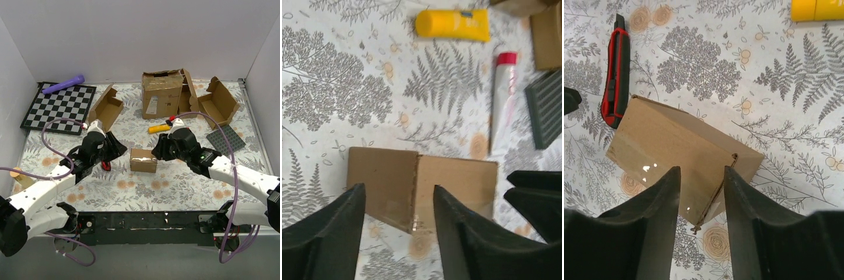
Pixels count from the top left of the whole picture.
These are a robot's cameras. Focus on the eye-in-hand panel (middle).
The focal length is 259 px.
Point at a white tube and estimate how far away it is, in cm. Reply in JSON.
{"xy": [501, 99], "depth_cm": 40.1}
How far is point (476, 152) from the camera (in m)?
0.396
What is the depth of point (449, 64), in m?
0.346
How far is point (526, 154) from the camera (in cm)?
49.8
